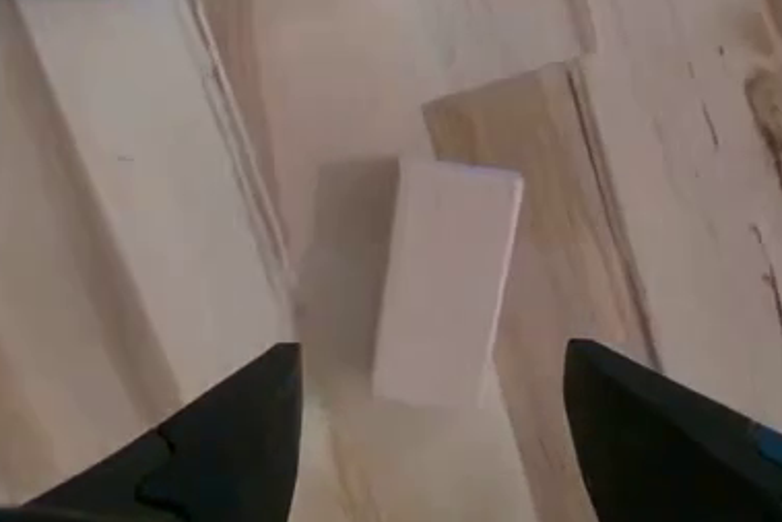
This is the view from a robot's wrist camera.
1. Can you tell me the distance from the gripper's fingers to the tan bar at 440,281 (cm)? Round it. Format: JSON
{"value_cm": 7}
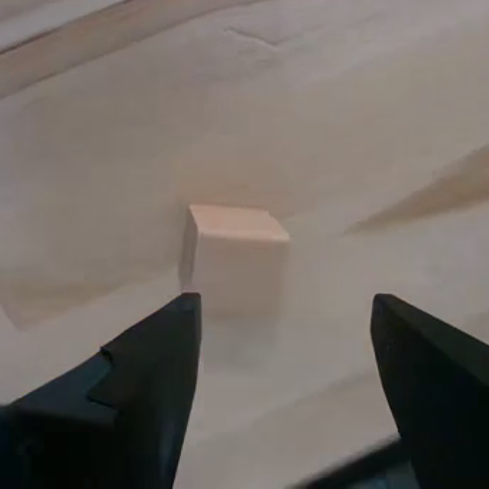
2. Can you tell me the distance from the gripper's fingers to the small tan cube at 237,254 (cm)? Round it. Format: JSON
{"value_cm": 4}
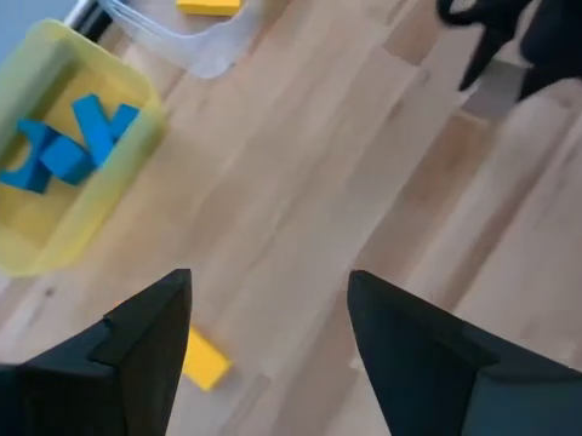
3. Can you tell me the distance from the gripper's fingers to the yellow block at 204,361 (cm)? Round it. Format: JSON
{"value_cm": 23}
